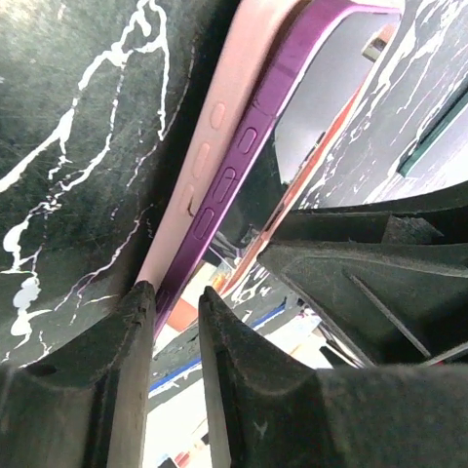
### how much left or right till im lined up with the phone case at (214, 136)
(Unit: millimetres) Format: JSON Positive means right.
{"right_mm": 11}

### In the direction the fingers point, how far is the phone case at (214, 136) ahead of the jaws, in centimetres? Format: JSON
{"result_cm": 1.2}

